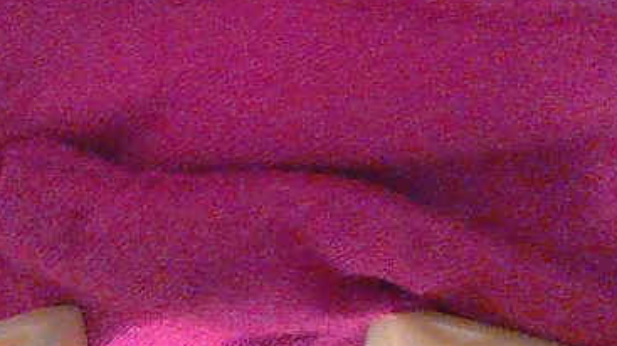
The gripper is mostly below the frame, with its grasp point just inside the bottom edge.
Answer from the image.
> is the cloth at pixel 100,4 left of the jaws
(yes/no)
yes
